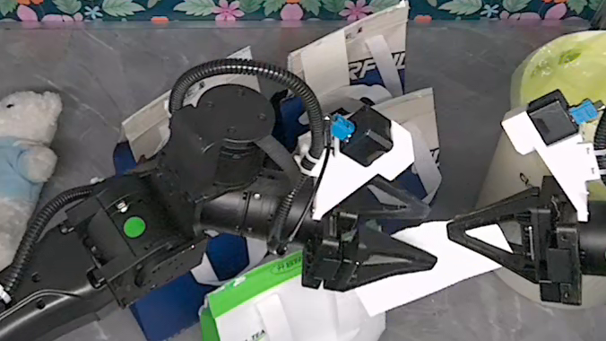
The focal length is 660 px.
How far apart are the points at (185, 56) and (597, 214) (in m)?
0.814
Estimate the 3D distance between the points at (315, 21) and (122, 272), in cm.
87.4
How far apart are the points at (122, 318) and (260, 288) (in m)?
0.270
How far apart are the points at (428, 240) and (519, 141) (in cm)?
12.2
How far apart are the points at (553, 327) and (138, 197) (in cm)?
67.4
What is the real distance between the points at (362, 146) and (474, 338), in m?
0.550
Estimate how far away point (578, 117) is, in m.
0.487
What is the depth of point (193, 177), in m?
0.456
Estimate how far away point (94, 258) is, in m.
0.452
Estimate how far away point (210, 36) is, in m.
1.224
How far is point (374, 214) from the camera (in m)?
0.566
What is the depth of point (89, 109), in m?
1.111
